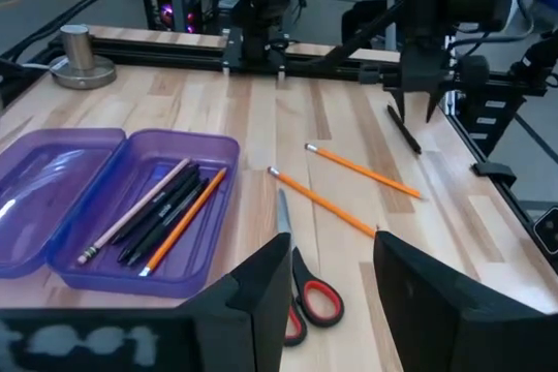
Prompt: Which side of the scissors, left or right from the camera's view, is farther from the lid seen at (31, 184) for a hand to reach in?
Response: right

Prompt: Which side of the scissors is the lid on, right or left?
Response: left

